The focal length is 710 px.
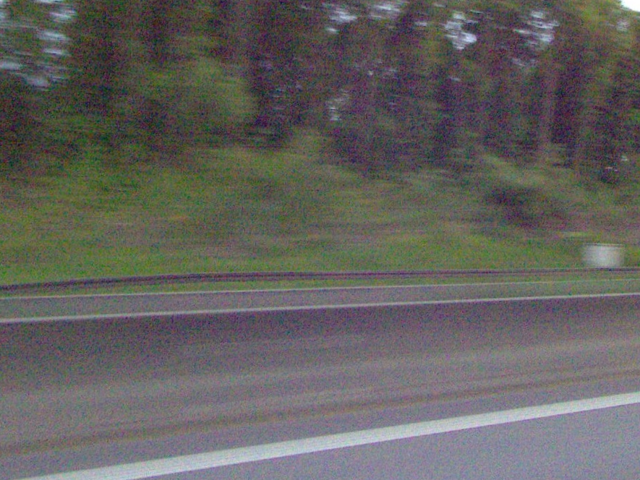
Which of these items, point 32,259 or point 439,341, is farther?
point 32,259

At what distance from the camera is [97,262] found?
26.7m

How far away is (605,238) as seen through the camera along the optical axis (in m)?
38.0

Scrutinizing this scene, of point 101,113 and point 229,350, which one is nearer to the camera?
point 229,350

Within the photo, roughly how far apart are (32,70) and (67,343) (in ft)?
185

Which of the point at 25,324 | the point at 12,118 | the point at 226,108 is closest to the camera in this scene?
the point at 25,324

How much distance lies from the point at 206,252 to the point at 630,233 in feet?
86.4

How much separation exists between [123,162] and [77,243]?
26638mm

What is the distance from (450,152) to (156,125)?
89.8ft

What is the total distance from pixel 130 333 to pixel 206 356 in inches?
22.1

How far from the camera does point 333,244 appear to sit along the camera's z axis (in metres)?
32.2

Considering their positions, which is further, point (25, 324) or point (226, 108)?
point (226, 108)

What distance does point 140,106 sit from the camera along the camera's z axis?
57925 millimetres

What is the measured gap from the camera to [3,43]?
5575cm

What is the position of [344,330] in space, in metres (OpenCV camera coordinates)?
(0.22, 0.72, 5.96)

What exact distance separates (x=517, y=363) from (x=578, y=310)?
957mm

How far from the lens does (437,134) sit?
68.9 meters

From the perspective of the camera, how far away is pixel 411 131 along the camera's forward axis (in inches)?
2998

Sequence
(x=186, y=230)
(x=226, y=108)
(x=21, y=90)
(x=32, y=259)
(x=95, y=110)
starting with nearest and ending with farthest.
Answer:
(x=32, y=259), (x=186, y=230), (x=226, y=108), (x=21, y=90), (x=95, y=110)

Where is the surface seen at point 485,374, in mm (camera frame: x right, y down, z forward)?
(1515, 1178, 6375)

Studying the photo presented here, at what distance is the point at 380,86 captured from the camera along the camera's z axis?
7027 centimetres

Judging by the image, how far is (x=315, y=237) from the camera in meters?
32.4

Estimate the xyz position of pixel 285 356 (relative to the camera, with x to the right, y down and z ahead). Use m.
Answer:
(-0.26, 0.88, 5.71)
